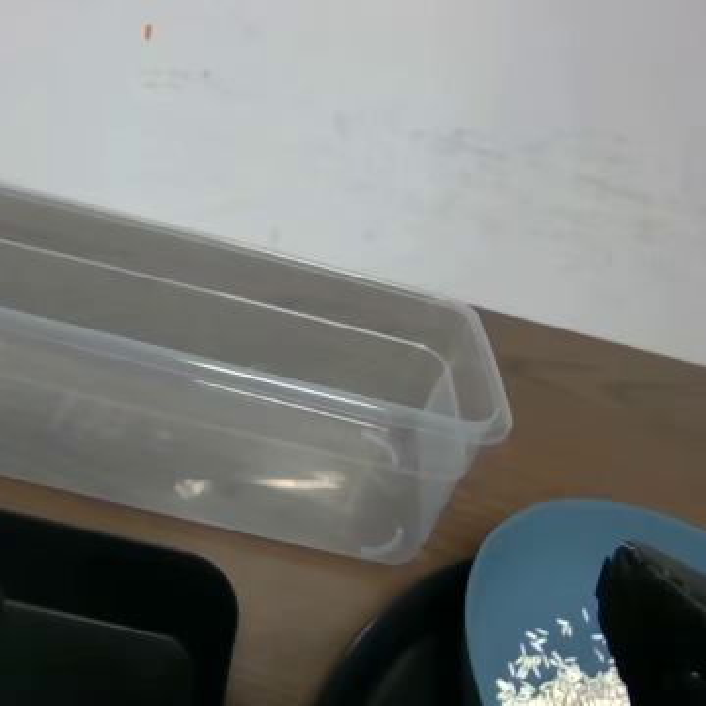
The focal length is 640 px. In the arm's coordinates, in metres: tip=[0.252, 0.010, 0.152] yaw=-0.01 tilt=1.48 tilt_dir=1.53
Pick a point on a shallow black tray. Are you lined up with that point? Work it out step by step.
Shallow black tray: pixel (116, 634)
Going straight down, the gripper lands: below the image
Gap right in the image ≈ -0.034 m
Gap up in the image ≈ 0.096 m
Image right, in the arm's axes = (cos(yaw), sin(yaw)) = (cos(-0.01), sin(-0.01)) = (1.000, -0.010)
Image up, in the arm's axes = (-sin(yaw), cos(yaw)) = (0.010, 1.000)
Move = gap right × image right + gap up × image up = -0.034 × (1.000, -0.010) + 0.096 × (0.010, 1.000) = (-0.033, 0.096) m
Goal = tip + move = (0.252, 0.010) + (-0.033, 0.096) = (0.219, 0.106) m
Length of the move = √((-0.033)² + 0.096²) = 0.102 m
Lined up (within 0.02 m)? 0.102 ≥ 0.02, so no
